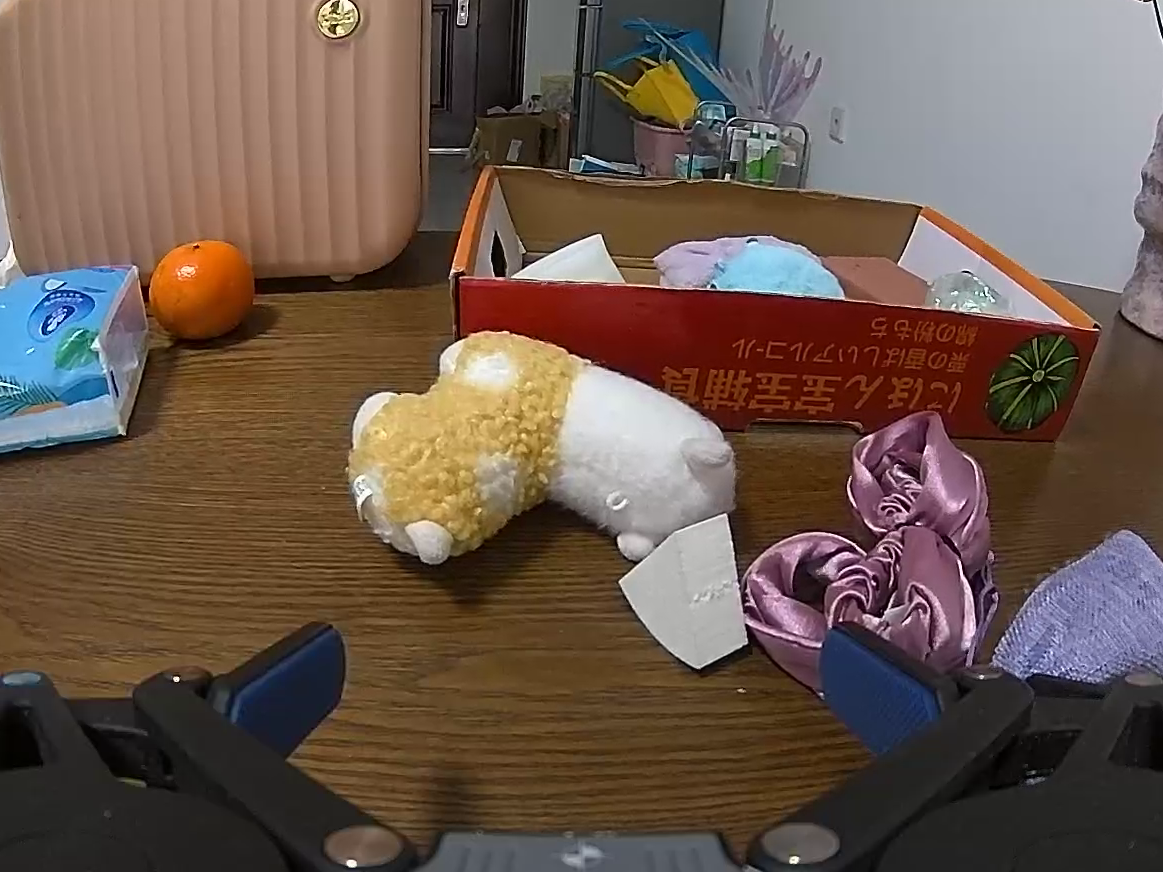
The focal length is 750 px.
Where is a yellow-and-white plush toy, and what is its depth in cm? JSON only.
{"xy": [519, 423], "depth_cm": 25.4}
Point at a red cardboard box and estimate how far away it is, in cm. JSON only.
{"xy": [736, 356], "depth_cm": 31.9}
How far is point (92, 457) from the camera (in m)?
0.292
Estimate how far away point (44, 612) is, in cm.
21.2
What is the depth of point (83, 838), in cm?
5.0
